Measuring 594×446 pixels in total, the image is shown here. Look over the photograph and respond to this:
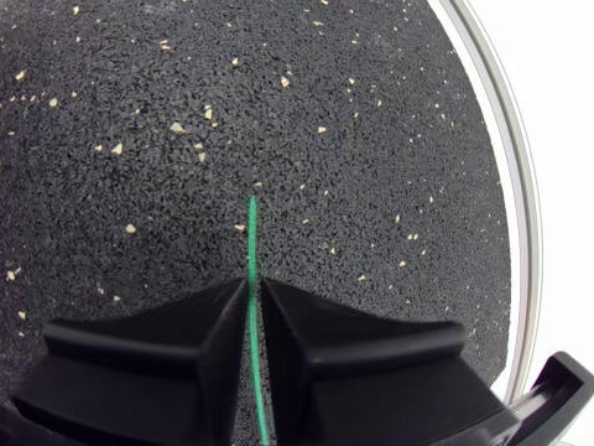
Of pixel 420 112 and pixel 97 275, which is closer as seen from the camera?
pixel 97 275

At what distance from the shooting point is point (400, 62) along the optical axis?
198mm

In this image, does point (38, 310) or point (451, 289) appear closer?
point (38, 310)

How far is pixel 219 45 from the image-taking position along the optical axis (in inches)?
5.26

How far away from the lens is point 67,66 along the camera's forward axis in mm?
95

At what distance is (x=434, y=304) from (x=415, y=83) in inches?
7.26

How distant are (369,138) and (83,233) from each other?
177mm

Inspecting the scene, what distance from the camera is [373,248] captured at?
0.585ft

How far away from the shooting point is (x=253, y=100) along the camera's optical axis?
0.143 meters

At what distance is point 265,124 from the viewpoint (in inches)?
5.74

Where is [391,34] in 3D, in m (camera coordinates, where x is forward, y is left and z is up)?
(0.197, -0.089, 0.162)

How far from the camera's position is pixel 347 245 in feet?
0.555

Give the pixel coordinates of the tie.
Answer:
(253, 242)

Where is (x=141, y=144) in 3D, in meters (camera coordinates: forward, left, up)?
(0.118, 0.074, 0.038)

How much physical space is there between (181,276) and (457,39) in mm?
421

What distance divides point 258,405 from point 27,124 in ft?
0.681

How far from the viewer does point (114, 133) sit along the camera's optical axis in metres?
0.111

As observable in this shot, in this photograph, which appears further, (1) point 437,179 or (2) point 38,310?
(1) point 437,179
